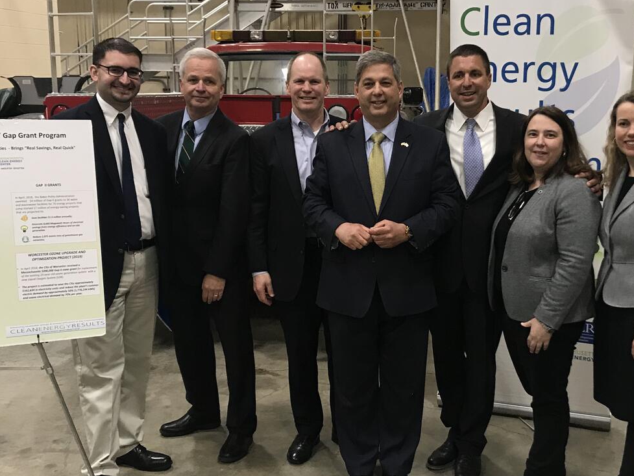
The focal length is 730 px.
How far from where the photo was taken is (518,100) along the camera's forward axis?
3664mm

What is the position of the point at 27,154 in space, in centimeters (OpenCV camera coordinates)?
(-98, -28, 256)

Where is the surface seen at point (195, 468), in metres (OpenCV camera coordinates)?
(-0.56, 1.06, 3.39)

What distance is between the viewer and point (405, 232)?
2.78 meters

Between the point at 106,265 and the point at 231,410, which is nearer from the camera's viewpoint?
the point at 106,265

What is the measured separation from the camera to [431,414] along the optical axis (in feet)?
13.1

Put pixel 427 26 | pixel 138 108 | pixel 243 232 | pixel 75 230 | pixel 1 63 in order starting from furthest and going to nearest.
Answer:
pixel 427 26 → pixel 1 63 → pixel 138 108 → pixel 243 232 → pixel 75 230

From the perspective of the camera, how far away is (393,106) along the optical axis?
9.59ft

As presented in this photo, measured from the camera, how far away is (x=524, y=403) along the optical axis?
153 inches

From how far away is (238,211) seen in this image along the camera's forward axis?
3252 millimetres

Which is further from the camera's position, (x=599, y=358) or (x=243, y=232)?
(x=243, y=232)

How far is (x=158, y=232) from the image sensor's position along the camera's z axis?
314 centimetres

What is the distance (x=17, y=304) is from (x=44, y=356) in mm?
285

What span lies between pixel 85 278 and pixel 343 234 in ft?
3.11

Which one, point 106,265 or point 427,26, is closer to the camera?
point 106,265

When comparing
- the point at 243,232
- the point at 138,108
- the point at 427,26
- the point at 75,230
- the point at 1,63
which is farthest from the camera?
the point at 427,26

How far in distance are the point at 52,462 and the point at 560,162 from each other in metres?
2.66

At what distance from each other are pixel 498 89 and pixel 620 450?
1.89m

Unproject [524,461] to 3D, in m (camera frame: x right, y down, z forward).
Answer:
(0.98, 1.06, 3.38)

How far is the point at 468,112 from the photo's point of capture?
307cm

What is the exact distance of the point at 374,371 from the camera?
3.06 metres

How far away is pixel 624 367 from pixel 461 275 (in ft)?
2.46

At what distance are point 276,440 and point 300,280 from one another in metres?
0.96
